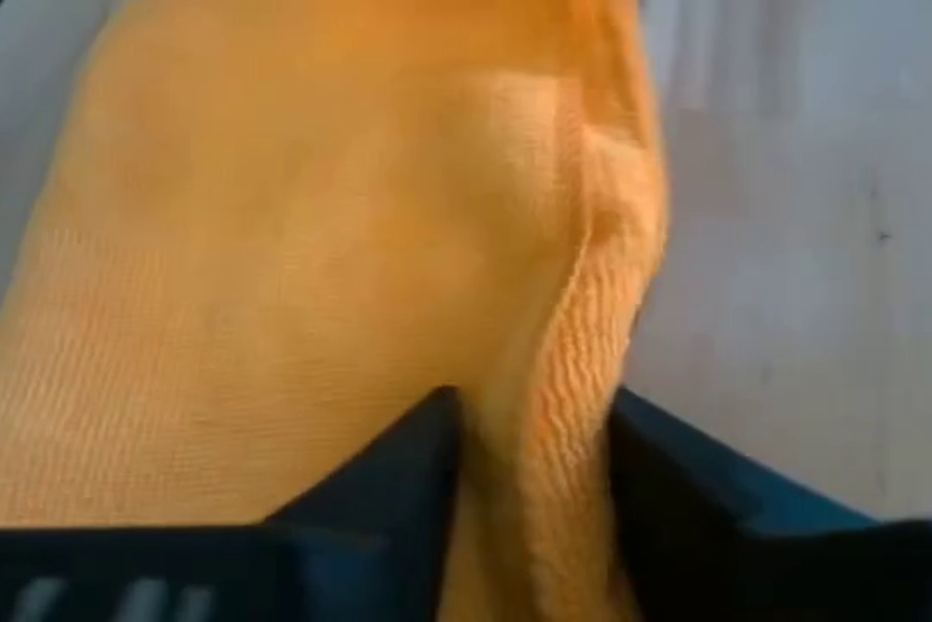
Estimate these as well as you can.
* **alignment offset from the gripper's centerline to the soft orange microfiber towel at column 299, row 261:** 4.8 centimetres to the left / 2.4 centimetres up
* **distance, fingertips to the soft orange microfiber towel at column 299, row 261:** 5.7 centimetres
